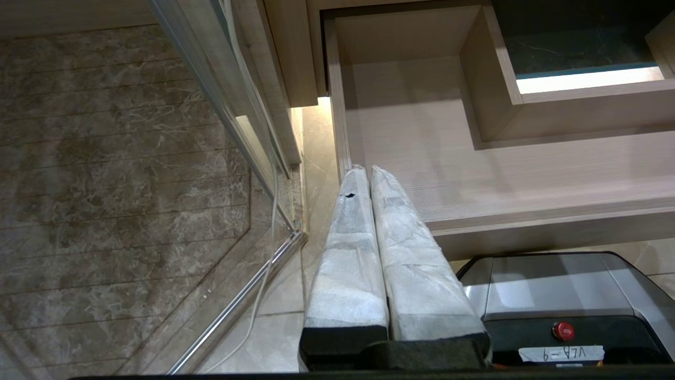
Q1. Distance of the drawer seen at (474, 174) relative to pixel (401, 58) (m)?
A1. Approximately 0.251 m.

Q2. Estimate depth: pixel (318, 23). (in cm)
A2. Approximately 49.7 cm.

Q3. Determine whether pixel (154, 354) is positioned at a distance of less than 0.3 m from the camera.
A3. Nope.

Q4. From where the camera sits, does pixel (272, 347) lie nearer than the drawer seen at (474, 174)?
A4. Nope.

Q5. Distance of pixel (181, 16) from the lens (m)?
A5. Approximately 0.230 m.

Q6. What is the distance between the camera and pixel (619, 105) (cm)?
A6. Approximately 49.8 cm.

